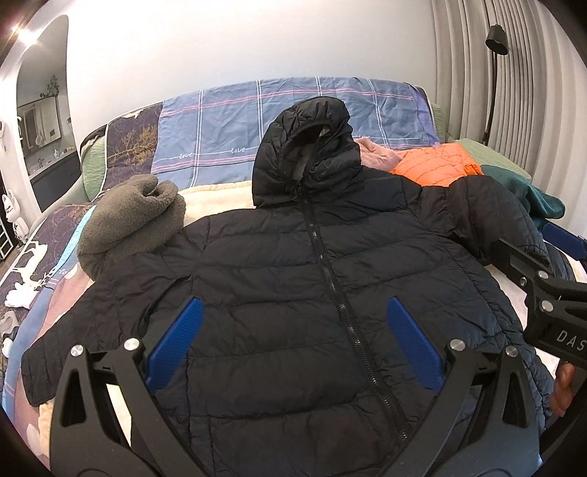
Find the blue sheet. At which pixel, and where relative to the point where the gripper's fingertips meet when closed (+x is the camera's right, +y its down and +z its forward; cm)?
(228, 125), offset (-32.5, -57.2, 86.5)

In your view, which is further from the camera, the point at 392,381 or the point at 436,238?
the point at 436,238

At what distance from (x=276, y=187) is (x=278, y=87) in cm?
89.8

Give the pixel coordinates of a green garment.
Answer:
(539, 198)

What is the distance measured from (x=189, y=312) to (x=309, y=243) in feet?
0.88

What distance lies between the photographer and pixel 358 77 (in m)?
1.12

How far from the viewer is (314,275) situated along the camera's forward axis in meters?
0.30

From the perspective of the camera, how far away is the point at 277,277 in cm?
30.0

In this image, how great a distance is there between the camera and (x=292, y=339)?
8.72 inches

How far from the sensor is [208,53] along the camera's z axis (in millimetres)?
946

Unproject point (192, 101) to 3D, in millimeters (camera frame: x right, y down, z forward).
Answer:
(-544, -710, 974)

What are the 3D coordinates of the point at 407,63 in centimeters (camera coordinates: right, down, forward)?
(78.5, -116.9, 107.2)

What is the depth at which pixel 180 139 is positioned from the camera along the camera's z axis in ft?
3.17

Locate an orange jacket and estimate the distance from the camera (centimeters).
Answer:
(437, 165), 45.6 centimeters

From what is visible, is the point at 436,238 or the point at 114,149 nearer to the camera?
the point at 436,238

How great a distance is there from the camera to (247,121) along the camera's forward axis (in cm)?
100.3

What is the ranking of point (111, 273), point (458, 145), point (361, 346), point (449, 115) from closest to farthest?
point (361, 346), point (111, 273), point (458, 145), point (449, 115)

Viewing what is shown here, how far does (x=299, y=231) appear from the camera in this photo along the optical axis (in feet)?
1.23

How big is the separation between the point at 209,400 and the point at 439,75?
197.3 centimetres

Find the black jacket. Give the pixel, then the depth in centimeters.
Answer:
(294, 294), 27.5 centimeters

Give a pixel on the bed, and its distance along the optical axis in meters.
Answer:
(220, 195), 0.735 meters

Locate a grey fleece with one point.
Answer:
(128,217)

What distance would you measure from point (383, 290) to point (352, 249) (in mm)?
90
